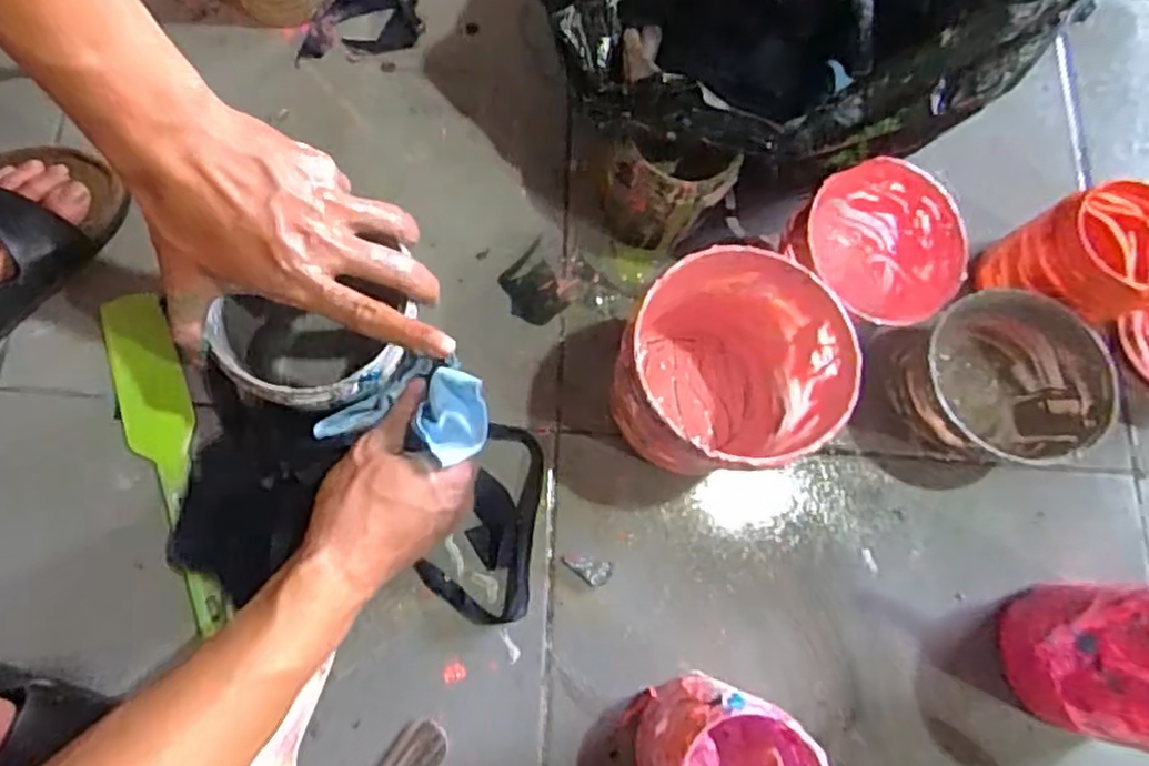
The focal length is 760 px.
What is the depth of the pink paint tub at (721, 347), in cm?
48.7
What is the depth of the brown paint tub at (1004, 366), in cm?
51.2
